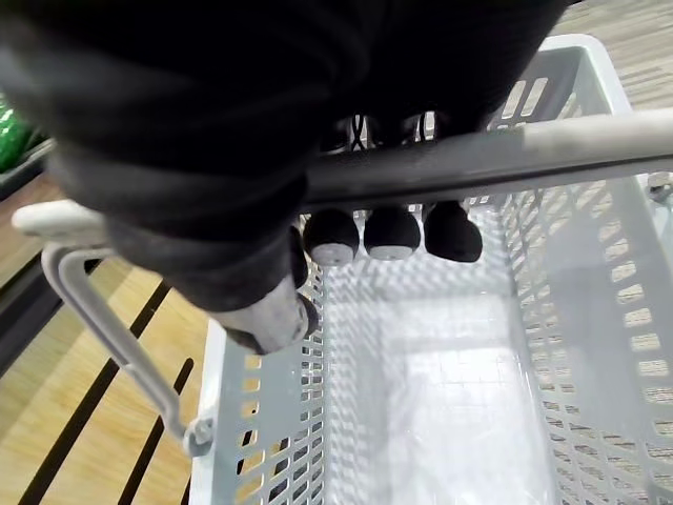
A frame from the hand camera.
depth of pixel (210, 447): 17.3 cm
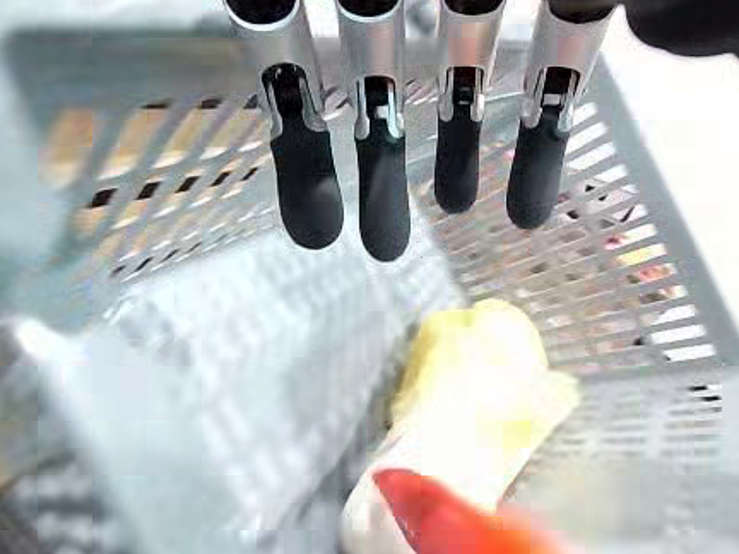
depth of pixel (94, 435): 11.3 cm
